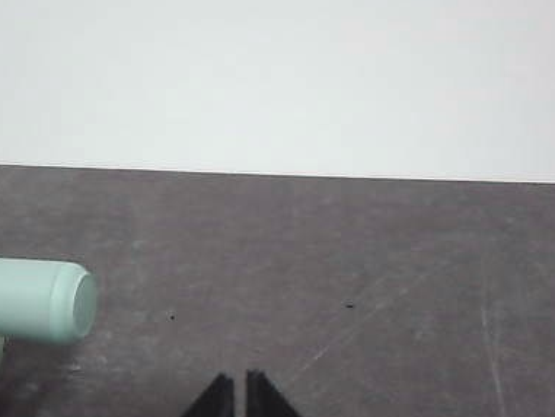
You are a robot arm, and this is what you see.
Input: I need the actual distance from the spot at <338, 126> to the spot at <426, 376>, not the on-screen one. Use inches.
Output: About 15.2 in apart.
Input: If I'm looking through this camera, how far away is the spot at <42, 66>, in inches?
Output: It's about 27.6 in away.
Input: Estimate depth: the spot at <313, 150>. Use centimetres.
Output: Its depth is about 74.5 cm.
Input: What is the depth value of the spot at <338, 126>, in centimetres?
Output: Roughly 73.5 cm.
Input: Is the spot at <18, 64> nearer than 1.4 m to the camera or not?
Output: yes
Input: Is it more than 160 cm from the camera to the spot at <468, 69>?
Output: no
